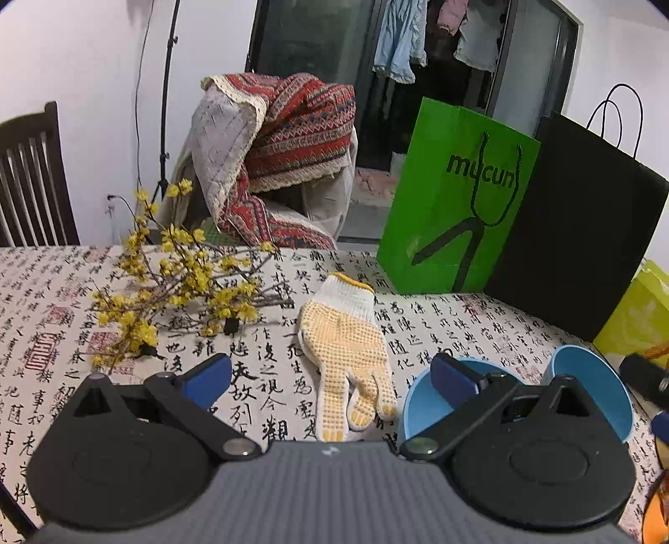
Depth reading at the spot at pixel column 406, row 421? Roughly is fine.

Around 19 centimetres

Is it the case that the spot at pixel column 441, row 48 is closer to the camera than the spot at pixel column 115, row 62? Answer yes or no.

No

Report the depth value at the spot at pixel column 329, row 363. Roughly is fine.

Around 29 centimetres

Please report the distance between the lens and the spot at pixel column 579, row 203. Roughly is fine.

Around 35 centimetres

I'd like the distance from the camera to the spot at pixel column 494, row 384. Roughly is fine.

Around 9 centimetres

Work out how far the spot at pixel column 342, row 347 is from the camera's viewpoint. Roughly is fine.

Around 32 centimetres

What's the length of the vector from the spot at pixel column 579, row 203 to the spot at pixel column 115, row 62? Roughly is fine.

Around 166 centimetres

